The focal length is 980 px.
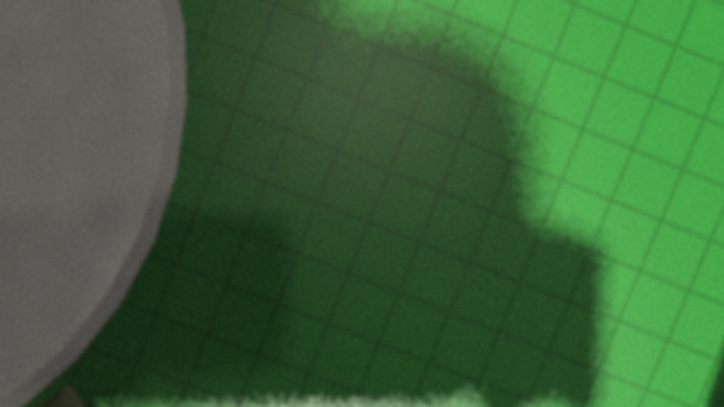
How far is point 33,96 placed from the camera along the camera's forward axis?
20.6 centimetres

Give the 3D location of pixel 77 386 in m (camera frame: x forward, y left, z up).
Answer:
(0.214, 0.064, -0.041)

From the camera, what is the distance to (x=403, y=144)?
0.219 meters

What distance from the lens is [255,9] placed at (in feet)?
0.703

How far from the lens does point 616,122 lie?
0.731 feet

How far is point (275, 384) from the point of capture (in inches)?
8.59

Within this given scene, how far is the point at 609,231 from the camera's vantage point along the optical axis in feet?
0.734

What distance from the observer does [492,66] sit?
0.721 ft

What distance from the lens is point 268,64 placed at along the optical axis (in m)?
0.215

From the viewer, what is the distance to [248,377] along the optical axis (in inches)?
8.56
